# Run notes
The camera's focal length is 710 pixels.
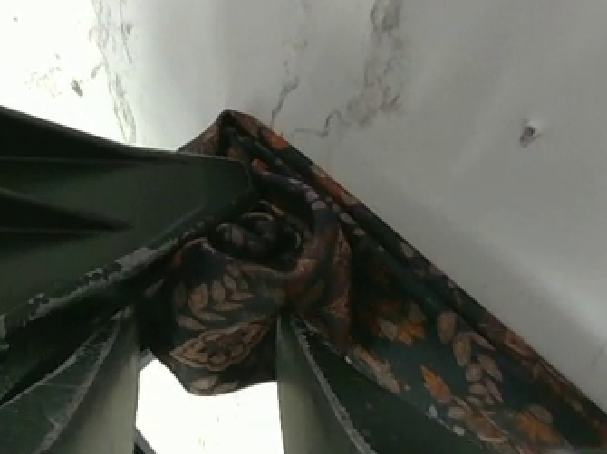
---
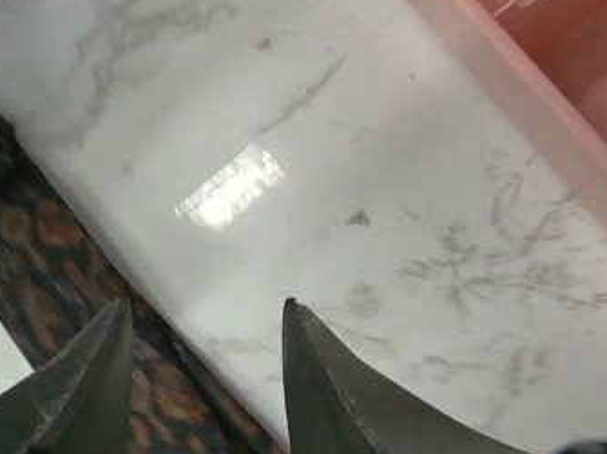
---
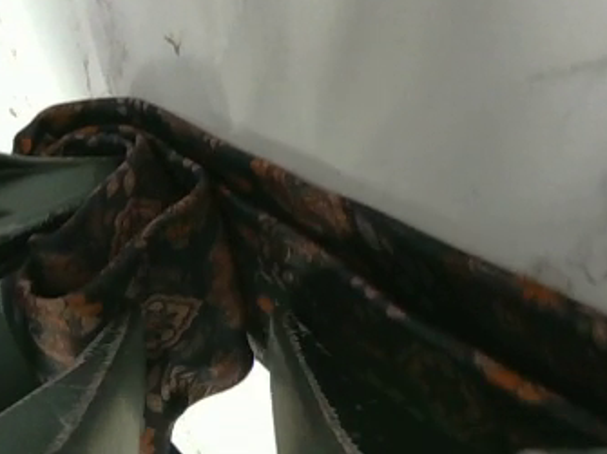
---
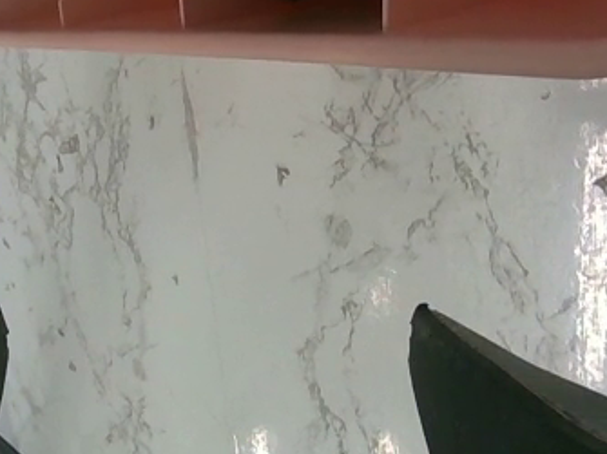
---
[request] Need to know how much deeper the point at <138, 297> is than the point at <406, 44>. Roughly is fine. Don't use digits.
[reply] Twenty-six centimetres.
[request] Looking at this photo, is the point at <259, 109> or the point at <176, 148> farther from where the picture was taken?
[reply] The point at <176, 148>.
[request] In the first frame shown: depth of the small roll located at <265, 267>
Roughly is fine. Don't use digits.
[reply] Fifteen centimetres.
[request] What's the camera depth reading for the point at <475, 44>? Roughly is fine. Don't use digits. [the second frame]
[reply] Twenty-two centimetres.
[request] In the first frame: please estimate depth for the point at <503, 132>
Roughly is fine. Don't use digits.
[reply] Twelve centimetres.
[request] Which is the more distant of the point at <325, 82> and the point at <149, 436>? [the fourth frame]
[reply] The point at <149, 436>.
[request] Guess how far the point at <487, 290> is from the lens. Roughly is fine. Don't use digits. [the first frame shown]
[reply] Fourteen centimetres.
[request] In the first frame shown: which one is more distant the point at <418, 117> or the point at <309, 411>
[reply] The point at <418, 117>.
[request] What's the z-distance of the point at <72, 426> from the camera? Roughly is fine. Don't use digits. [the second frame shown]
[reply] Eight centimetres.
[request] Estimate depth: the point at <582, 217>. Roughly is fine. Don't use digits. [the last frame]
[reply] Twenty centimetres.
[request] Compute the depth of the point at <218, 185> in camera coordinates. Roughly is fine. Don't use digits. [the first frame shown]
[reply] Sixteen centimetres.
